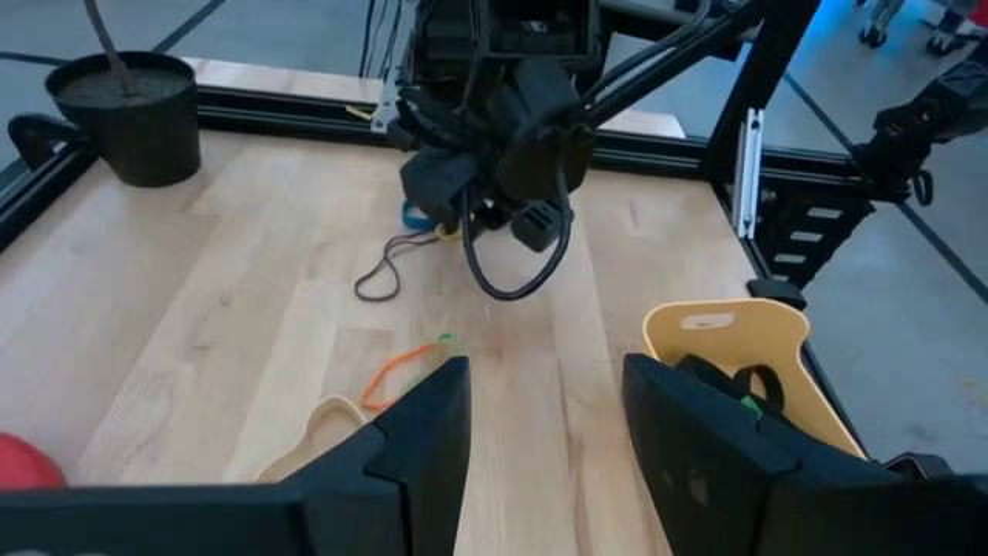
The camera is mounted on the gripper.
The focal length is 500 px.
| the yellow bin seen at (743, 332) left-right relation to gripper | right |
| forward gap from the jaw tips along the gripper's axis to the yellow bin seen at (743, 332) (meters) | 0.27 |
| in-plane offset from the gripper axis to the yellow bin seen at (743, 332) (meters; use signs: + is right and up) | 0.19, -0.12 |
